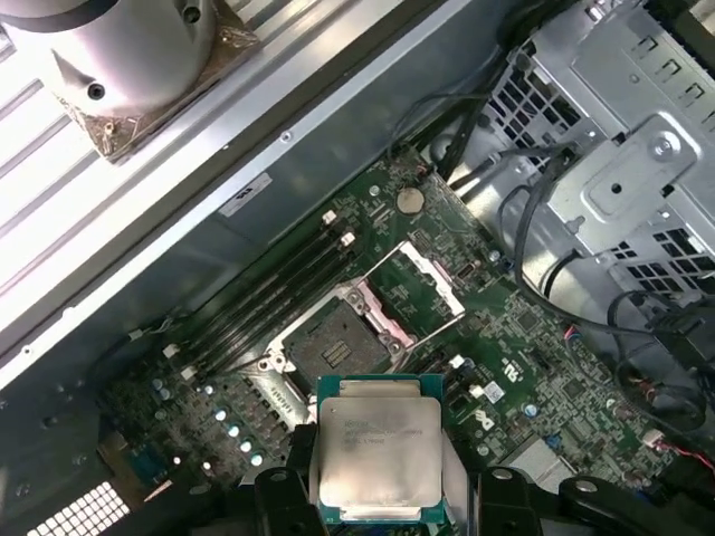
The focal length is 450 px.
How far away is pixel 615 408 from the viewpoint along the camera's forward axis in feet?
1.039

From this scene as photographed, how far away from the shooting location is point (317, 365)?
0.320 meters

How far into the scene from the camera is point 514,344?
32.2 cm

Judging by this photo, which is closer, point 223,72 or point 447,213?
point 447,213

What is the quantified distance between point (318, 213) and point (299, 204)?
0.033m

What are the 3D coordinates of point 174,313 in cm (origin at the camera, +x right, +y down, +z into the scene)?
(-12.9, 2.9, 31.7)

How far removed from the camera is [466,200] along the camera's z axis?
344 millimetres

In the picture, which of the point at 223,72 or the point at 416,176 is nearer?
the point at 416,176

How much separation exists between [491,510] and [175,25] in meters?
0.354

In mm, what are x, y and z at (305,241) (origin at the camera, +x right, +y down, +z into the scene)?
(-36, -23, 327)

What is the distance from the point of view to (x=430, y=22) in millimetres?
186

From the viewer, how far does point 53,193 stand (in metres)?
0.361

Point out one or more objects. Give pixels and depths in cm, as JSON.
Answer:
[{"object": "cpu cover", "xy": [435, 278], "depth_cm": 31.8}]

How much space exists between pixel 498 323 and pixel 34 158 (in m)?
0.396

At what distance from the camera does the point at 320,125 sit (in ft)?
0.614

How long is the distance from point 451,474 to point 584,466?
23.7 centimetres

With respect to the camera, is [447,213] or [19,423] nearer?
[19,423]

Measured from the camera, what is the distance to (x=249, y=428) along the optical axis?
32.1cm
